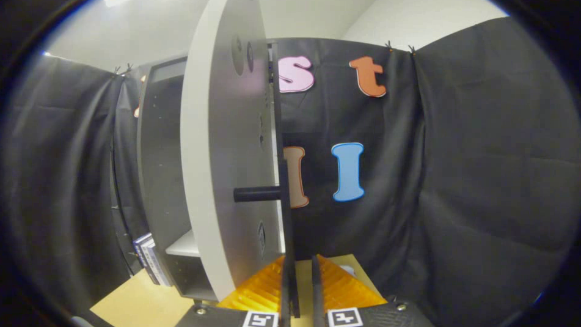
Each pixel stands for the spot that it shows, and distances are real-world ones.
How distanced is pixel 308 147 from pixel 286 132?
12.1cm

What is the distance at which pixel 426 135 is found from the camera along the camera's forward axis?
874mm

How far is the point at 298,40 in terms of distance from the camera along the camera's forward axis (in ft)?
2.758

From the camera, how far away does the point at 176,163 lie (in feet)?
2.031

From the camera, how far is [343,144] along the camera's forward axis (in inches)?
35.03

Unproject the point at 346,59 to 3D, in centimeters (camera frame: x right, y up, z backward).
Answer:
(27.5, 61.8, -86.9)

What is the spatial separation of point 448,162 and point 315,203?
686 millimetres

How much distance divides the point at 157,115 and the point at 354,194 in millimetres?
885

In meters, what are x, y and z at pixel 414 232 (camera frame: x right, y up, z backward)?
(0.692, -0.429, -0.899)

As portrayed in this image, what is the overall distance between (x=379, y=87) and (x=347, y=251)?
3.239 ft

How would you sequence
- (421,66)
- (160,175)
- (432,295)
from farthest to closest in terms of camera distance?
1. (421,66)
2. (432,295)
3. (160,175)

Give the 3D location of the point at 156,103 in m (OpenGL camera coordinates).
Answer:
(-0.404, 0.217, -0.483)

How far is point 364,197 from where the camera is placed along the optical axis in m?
0.921

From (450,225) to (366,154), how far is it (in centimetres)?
58.0

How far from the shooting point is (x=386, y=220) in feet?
2.996

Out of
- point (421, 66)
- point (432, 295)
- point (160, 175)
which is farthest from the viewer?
point (421, 66)

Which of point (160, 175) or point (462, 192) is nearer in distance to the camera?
point (160, 175)

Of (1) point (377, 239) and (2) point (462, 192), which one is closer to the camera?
(2) point (462, 192)

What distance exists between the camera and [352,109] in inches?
34.87

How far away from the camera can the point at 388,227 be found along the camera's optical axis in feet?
3.011

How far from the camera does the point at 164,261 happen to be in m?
0.428

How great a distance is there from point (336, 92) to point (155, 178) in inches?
32.78
